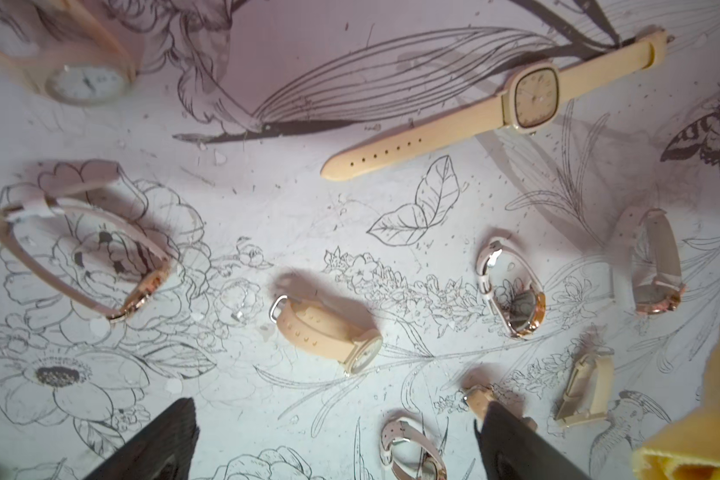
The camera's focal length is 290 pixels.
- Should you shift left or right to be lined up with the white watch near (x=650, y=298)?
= right
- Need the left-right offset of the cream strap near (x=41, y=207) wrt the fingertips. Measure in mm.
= 136 to the left
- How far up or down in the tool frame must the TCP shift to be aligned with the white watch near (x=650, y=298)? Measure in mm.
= 37 down
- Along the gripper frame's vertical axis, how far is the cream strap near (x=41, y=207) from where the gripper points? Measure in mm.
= 46 up
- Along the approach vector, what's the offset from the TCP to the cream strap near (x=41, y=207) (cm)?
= 6.5
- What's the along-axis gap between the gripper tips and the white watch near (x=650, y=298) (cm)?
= 11.5
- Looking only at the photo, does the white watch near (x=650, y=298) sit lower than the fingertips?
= no
